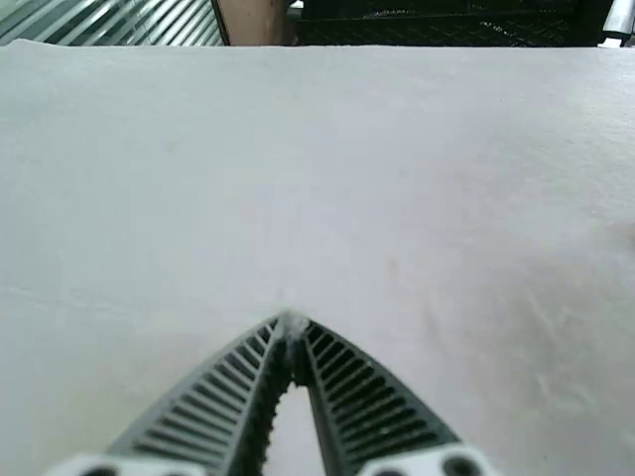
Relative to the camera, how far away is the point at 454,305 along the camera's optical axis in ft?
0.682

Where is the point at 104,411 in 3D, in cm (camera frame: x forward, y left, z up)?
(19.5, 8.7, -7.7)

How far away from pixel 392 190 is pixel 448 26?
0.435 metres

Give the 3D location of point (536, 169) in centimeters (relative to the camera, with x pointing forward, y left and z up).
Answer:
(25.6, -12.9, 3.6)

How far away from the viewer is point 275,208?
25.5cm

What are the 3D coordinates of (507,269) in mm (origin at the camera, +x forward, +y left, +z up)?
(217, -96, -17)

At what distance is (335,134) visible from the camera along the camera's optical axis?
290mm

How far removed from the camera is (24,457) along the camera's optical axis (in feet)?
0.613

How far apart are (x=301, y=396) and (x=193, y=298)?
0.073m

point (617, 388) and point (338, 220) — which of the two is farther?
point (338, 220)

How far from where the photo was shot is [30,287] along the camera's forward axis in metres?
0.238

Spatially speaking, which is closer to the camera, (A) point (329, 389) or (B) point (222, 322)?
(A) point (329, 389)

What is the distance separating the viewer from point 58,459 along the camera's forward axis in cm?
18.6

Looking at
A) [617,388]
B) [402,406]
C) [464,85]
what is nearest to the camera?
[402,406]

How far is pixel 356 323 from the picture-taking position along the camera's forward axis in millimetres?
208

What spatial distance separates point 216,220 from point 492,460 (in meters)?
0.173

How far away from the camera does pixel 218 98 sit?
0.326 meters

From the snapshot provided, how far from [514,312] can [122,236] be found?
20.5 cm

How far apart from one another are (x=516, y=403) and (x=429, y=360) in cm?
3.6

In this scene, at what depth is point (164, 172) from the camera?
0.283 m

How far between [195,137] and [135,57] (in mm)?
127

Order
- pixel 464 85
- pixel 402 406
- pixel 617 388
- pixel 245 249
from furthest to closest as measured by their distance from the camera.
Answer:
pixel 464 85, pixel 245 249, pixel 617 388, pixel 402 406

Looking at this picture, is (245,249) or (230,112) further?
(230,112)
